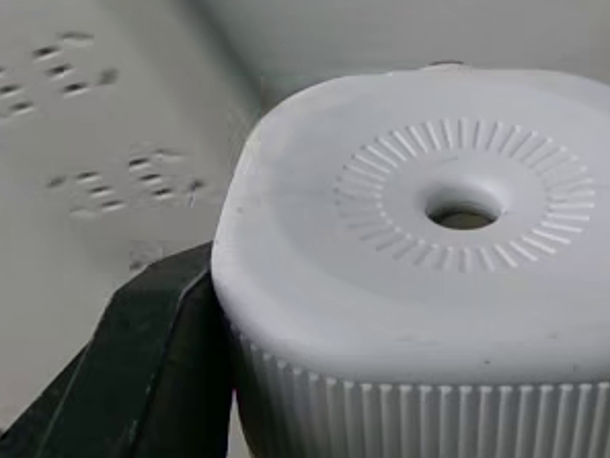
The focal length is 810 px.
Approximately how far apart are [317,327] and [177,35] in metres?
0.154

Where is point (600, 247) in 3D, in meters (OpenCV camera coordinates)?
(0.031, 0.002, 0.083)

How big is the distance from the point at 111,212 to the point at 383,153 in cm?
18.9

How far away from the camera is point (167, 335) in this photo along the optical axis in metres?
0.078

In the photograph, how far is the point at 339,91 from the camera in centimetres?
11.3

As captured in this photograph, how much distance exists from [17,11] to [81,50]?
0.020 metres

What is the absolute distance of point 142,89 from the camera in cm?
23.2

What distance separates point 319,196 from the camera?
0.313 feet

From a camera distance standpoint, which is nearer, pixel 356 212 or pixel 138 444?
pixel 138 444

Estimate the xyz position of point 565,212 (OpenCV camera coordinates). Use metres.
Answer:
(0.030, -0.002, 0.090)

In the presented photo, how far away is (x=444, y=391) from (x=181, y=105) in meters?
0.171

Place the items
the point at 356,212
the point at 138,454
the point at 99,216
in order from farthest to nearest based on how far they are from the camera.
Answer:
the point at 99,216, the point at 356,212, the point at 138,454

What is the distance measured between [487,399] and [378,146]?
4.1cm

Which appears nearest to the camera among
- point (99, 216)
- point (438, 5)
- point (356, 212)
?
point (356, 212)

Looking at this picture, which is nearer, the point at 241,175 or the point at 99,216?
the point at 241,175

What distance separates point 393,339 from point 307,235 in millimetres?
19

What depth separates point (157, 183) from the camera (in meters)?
0.258

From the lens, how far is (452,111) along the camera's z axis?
10.8 centimetres

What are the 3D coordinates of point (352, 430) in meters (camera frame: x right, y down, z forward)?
(0.005, 0.020, 0.080)

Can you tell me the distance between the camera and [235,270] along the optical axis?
0.085 m

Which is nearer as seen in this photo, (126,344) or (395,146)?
(126,344)

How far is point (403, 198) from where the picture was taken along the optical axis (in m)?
0.096

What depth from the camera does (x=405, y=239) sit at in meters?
0.088
